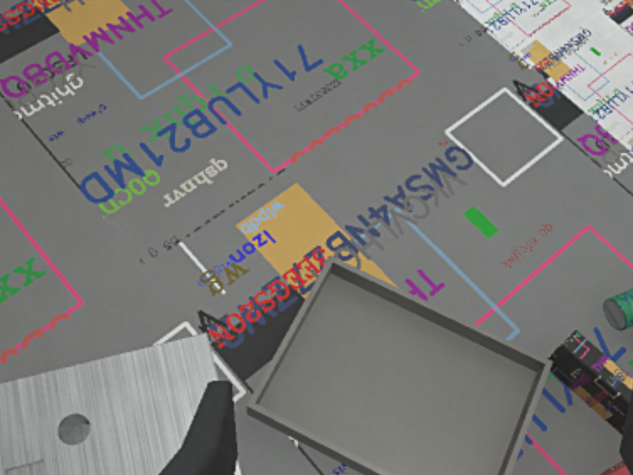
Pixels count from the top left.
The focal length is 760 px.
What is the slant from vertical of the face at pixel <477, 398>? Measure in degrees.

Around 90 degrees

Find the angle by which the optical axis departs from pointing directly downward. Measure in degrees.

Around 28 degrees

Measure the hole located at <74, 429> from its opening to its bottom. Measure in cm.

Around 1.7 cm

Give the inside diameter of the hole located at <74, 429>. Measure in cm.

Around 1.3 cm

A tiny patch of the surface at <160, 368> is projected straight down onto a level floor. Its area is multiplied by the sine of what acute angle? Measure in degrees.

Around 90 degrees

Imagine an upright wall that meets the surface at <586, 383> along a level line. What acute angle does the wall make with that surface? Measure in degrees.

Around 0 degrees

